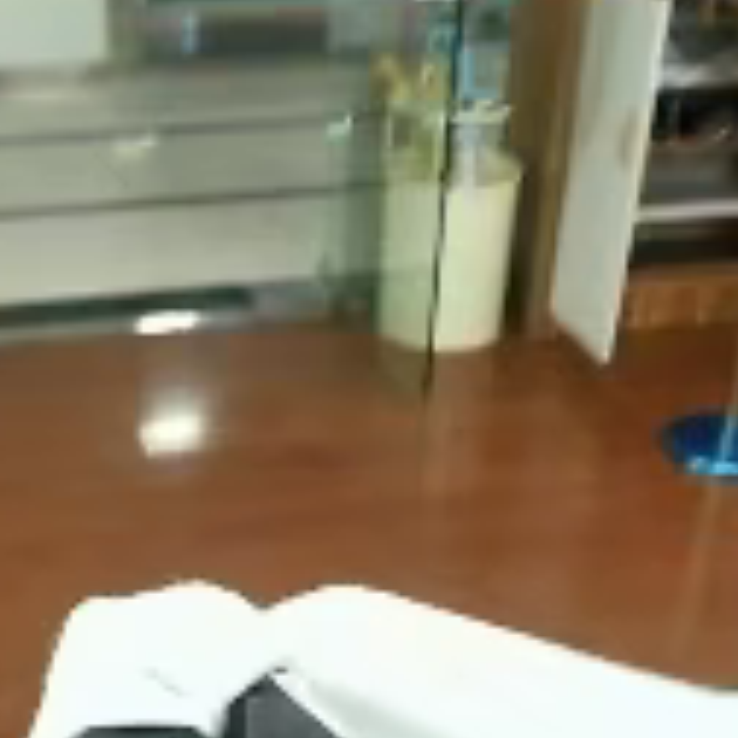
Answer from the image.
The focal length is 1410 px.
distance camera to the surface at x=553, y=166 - 1614 mm
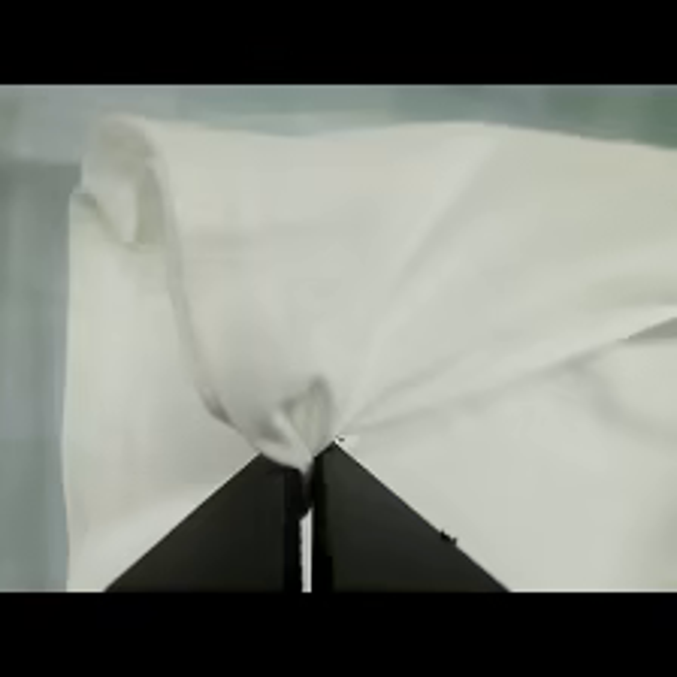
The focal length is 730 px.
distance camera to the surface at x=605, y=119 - 316 mm
